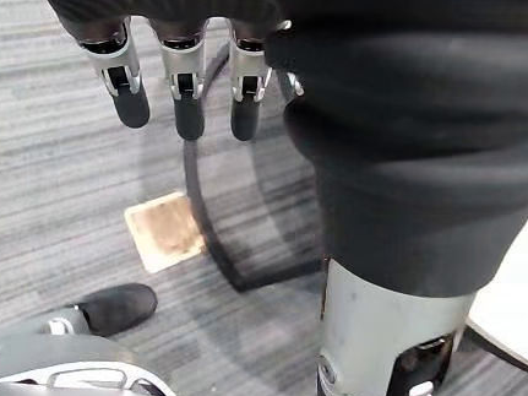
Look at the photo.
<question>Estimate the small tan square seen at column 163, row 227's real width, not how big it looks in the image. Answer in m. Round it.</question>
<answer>About 0.09 m.</answer>
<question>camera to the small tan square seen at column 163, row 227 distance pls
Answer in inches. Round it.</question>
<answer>Roughly 21 in.</answer>
